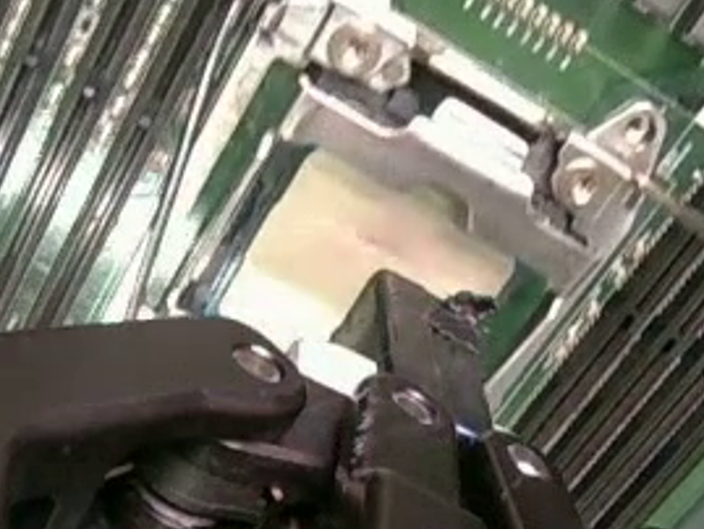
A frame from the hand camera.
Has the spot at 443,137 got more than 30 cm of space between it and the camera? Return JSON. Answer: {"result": false}
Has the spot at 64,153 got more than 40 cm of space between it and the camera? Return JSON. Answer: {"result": false}
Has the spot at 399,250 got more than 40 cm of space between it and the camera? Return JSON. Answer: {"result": false}
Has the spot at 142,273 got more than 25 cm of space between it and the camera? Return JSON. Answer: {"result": false}
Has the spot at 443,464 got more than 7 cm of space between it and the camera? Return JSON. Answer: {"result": true}
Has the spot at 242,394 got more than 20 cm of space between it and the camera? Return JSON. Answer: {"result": false}
